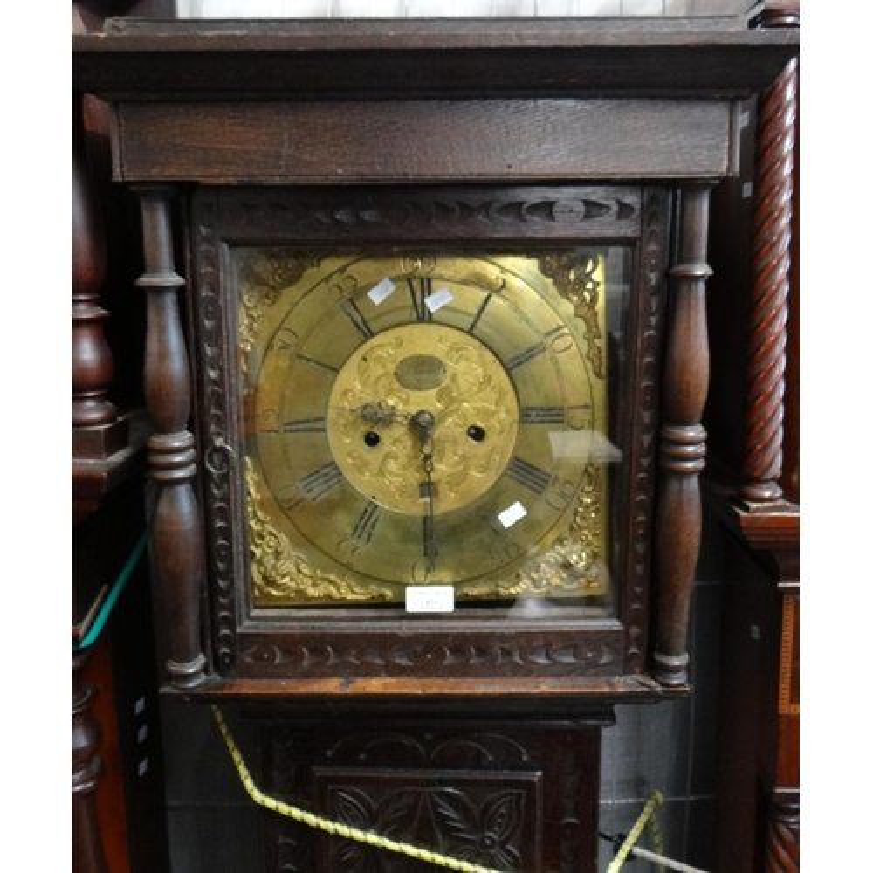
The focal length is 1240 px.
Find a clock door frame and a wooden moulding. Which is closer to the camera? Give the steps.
Clock door frame: at (428, 638), depth ≈ 105.2 cm
Wooden moulding: at (425, 61), depth ≈ 93.2 cm
Comparison: 93.2 < 105.2
Answer: wooden moulding
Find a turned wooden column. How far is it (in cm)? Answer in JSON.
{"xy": [683, 442], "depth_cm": 100.4}
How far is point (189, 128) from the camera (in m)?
0.97
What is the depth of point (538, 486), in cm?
105.5
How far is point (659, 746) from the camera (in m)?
1.34
